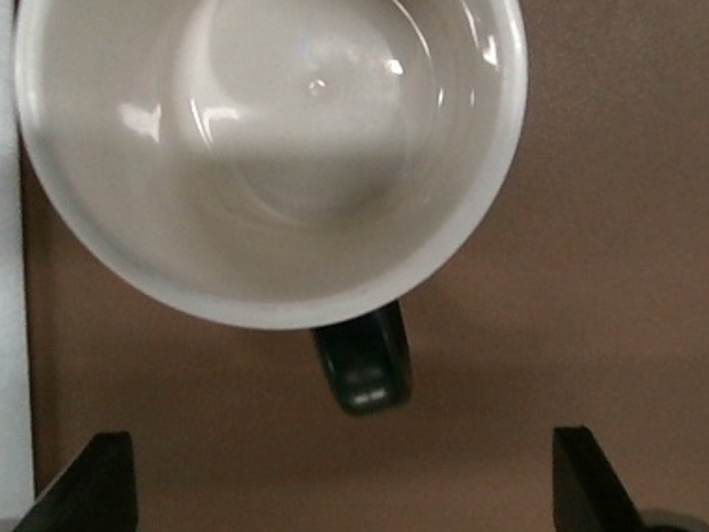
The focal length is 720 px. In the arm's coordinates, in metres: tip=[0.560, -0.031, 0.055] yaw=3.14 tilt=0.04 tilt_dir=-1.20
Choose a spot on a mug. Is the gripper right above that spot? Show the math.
Mug: at (269, 62)
Where the gripper would land: (349, 414)
Gap right in the picture ≈ -0.025 m
Gap up in the picture ≈ 0.090 m
Picture right, in the arm's axes = (cos(yaw), sin(yaw)) = (cos(3.14), sin(3.14)) = (-1.000, 0.002)
Picture up, in the arm's axes = (-sin(yaw), cos(yaw)) = (-0.002, -1.000)
Move = gap right × picture right + gap up × picture up = -0.025 × (-1.000, 0.002) + 0.090 × (-0.002, -1.000) = (0.025, -0.090) m
Goal = tip + move = (0.560, -0.031) + (0.025, -0.090) = (0.585, -0.121) m
Distance to move = √(0.025² + (-0.090)²) = 0.093 m
Lined up (within 0.02 m)? 0.093 ≥ 0.02, so no
